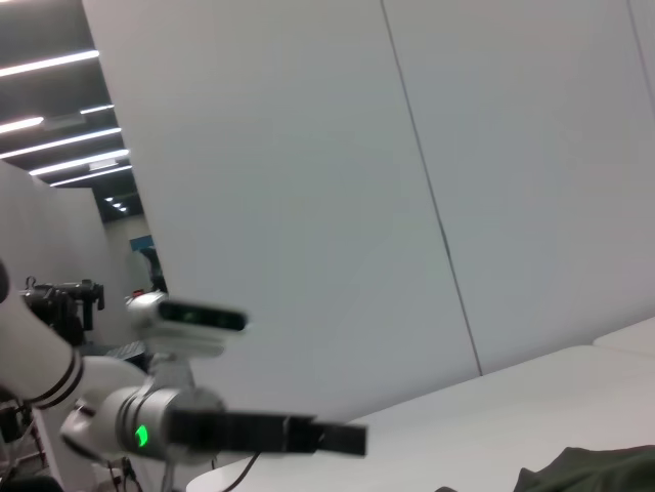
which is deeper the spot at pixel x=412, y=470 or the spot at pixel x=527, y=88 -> The spot at pixel x=527, y=88 is farther.
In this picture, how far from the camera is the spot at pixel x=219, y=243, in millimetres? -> That's 842 mm.
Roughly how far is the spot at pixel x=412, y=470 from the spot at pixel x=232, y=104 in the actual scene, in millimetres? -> roughly 522 mm
